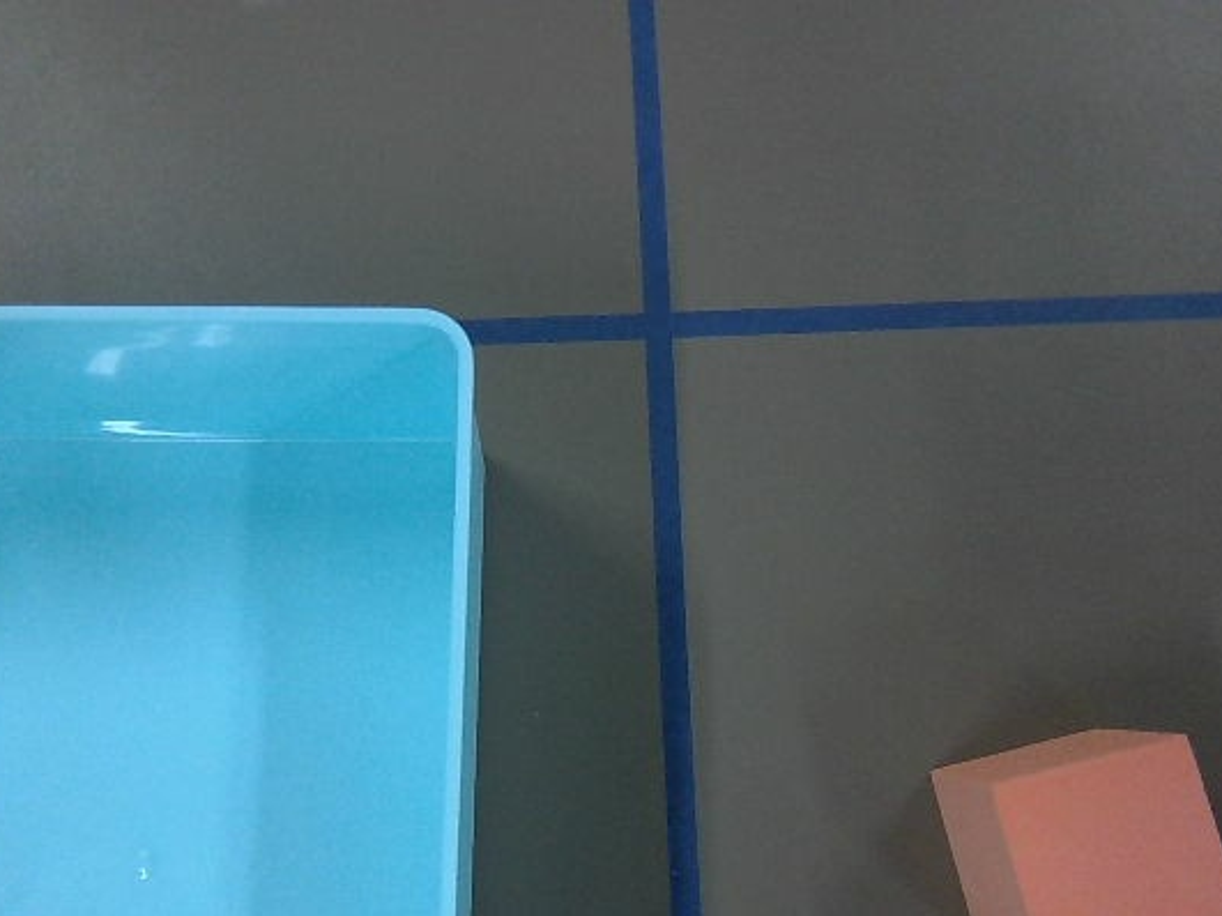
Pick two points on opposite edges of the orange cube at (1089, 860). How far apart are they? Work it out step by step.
True size ≈ 8.2 cm
Edges: (962, 896), (1217, 825)
Apparent size = √((1217 − 962)² + (896 − 825)²) = 265 px
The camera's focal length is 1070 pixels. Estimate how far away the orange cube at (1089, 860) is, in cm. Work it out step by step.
Distance = focal length × true size / apparent size = 1070 × 8.2 / 265 = 33.1 cm
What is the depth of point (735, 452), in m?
0.385
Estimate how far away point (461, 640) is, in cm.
27.7
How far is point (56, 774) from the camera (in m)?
0.365
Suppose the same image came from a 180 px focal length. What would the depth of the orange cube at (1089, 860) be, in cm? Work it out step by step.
Distance = focal length × true size / apparent size = 180 × 8.2 / 265 = 5.6 cm
